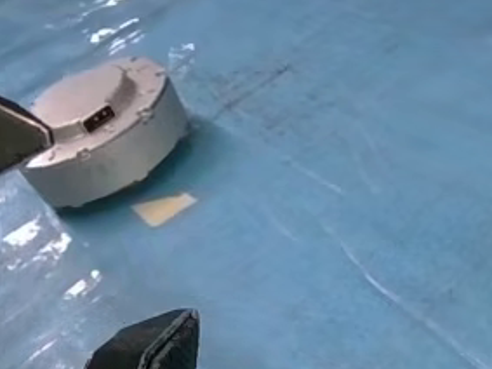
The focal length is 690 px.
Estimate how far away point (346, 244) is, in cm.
27.6
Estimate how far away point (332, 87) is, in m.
0.368
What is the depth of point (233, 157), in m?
0.354
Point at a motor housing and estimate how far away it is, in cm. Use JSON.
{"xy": [103, 131], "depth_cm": 33.2}
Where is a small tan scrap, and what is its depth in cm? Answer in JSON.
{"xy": [160, 207], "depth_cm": 34.3}
